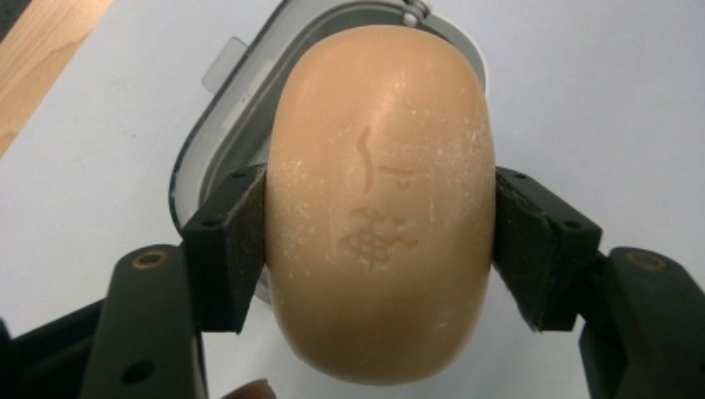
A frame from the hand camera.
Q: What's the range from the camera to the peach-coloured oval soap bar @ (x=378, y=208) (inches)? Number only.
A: 2.9
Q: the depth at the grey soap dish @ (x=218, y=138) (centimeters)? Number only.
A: 14.8
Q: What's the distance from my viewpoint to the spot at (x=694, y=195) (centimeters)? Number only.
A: 17.3
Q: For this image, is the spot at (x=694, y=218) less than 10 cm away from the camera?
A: No
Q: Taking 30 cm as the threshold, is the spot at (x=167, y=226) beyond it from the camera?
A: No
